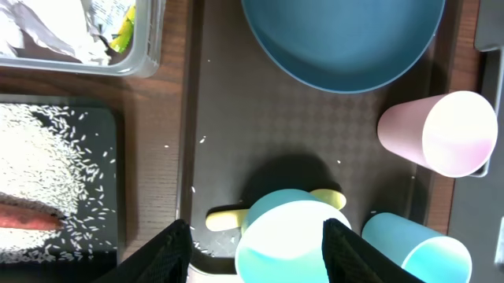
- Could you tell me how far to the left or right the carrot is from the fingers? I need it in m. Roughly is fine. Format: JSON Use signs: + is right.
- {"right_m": -0.22}
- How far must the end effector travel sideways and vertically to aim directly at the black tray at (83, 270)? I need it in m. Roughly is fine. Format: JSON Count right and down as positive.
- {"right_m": -0.18, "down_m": 0.17}
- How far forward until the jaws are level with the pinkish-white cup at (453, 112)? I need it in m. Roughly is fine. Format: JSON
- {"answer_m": 0.16}
